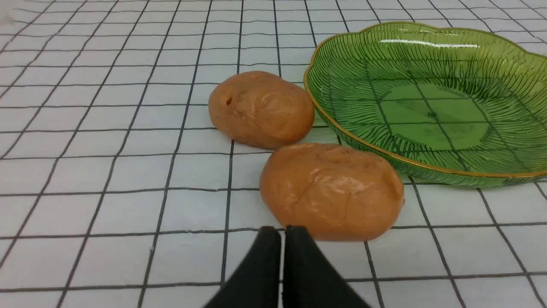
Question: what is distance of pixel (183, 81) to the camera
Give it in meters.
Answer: 0.401 m

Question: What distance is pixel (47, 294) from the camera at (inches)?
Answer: 9.0 in

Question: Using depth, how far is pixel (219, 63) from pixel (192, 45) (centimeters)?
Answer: 5.6 cm

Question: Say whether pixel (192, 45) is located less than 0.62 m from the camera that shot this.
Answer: yes

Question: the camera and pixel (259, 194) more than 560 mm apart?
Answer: no

